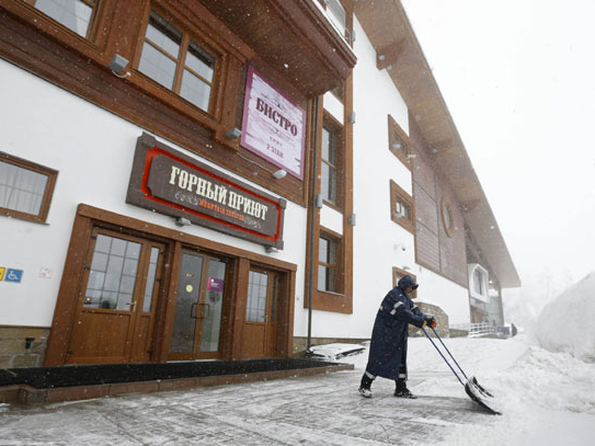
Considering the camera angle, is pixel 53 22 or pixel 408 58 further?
pixel 408 58

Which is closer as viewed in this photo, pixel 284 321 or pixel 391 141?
pixel 284 321

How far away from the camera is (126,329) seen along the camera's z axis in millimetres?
6586

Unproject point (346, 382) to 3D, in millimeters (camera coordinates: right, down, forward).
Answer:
(884, 2874, 6375)

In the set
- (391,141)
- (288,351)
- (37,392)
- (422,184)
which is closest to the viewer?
(37,392)

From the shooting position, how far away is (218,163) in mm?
8492

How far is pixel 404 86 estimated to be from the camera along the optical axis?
20.2m

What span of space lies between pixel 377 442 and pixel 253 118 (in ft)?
27.9

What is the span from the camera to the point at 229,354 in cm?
823

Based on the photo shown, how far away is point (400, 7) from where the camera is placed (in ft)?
52.9

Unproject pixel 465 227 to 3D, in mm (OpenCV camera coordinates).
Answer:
(14882, 393, 31716)

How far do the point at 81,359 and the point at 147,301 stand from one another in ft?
4.90

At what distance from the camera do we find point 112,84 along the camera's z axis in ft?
22.0

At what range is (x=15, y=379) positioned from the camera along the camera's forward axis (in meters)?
4.10

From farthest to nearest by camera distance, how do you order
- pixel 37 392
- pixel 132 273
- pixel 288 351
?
pixel 288 351 > pixel 132 273 > pixel 37 392

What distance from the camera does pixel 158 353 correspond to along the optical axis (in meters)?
6.81

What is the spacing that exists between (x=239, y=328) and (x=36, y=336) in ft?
13.8

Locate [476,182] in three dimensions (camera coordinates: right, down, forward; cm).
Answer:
(1333, -302, 2667)

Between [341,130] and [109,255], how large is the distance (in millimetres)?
9945

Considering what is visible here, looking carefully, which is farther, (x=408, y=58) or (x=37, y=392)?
(x=408, y=58)

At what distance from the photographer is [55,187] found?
18.9 feet

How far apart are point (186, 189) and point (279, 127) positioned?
414 centimetres

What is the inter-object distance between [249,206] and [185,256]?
83.2 inches
